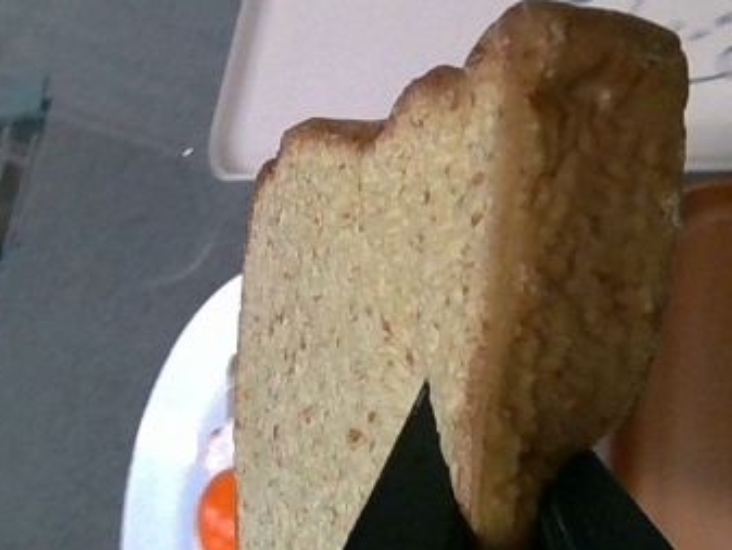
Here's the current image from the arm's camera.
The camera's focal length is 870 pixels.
**What's the depth of the surface at (700, 181) in this frame (inches)? Number only.**
10.6

**Give the 3D distance separating the surface at (602, 148) and the surface at (361, 520). Answer in inches. Number only.**
1.5

**At what distance from the camera does the surface at (498, 246) appear (inches)? Number only.**
3.0

**What's the range from the camera to the surface at (457, 327) (inches)? Number only.**
3.3

**Distance of the surface at (285, 335) from the lens (inches)? Number only.**
6.4

**Camera-to-surface at (602, 148) range (inches)? Number only.**
3.0

**Camera-to-surface at (361, 520) range (inches)? Number only.**
2.9

